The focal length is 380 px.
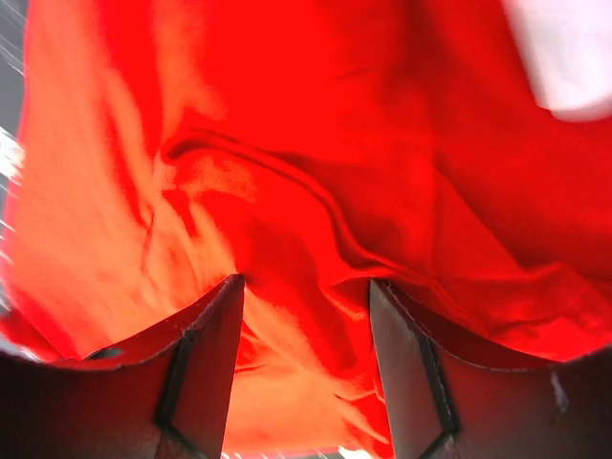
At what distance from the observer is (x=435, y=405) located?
0.073 meters

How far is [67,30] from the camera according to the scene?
0.138m

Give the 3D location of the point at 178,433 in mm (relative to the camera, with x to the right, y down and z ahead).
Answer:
(-27, 41, 75)

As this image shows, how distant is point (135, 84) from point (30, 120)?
78mm

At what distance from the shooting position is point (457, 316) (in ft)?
0.431

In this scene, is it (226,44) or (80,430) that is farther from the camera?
(226,44)

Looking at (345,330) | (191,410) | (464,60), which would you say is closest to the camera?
(191,410)

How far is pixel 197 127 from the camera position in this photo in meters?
0.135

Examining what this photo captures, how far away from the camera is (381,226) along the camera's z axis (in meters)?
0.130

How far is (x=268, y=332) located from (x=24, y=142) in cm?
15.9

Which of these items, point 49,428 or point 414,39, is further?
point 414,39

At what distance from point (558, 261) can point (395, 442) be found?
0.252ft

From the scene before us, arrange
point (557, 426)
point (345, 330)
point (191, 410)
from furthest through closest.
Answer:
point (345, 330), point (191, 410), point (557, 426)

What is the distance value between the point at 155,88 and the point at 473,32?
0.108 meters

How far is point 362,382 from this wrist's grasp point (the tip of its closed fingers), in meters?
0.046

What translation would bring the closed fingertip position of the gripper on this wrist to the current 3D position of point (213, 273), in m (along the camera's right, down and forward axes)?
(-0.039, -0.002, 0.008)

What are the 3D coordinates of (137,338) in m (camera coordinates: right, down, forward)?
(-0.040, 0.024, 0.086)

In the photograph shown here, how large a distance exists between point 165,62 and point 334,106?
0.062m

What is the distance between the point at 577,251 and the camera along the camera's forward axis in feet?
0.381

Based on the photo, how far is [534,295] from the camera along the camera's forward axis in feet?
0.409

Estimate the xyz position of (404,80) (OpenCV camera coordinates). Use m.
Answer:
(0.028, -0.046, 0.112)

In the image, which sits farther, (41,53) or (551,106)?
(41,53)

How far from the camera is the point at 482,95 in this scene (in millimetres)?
108

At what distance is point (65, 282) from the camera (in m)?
0.235

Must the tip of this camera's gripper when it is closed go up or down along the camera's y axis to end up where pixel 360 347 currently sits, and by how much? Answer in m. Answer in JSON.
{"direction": "down", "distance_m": 0.026}

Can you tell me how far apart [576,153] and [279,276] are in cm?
10.2

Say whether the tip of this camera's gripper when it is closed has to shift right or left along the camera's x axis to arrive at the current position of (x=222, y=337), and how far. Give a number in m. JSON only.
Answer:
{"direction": "left", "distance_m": 0.024}
